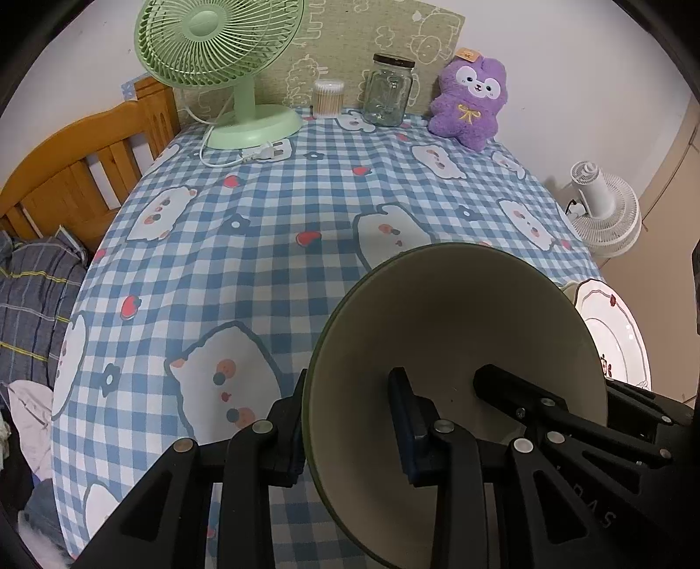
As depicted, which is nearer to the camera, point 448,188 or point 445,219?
point 445,219

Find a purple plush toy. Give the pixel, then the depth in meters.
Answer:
(470,100), 0.349 meters

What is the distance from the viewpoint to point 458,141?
42.6 cm

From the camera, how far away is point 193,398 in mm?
156

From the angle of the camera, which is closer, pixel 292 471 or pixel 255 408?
pixel 292 471

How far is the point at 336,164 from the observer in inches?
12.38

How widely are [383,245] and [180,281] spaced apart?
0.188 m

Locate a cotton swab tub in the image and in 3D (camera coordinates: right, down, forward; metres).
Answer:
(327,98), at (-0.044, -0.360, 0.363)

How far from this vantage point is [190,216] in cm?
24.1

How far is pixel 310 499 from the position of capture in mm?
135

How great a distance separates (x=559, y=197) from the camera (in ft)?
2.225

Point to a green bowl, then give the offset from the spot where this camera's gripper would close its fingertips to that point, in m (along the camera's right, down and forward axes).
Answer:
(437,314), offset (0.040, -0.031, -0.007)

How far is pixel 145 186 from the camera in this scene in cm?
26.7

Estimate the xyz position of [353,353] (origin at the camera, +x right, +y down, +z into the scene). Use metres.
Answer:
(0.000, 0.017, 0.097)

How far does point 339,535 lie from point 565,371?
160 millimetres

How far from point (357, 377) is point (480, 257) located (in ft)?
0.241

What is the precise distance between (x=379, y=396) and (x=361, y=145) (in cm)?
37.2

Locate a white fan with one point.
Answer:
(608, 214)

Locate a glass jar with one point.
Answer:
(389,92)

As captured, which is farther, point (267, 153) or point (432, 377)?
point (267, 153)

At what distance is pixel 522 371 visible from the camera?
0.118 meters

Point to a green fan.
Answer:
(218, 47)

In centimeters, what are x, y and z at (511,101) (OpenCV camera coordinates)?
(37.8, -48.7, 41.4)
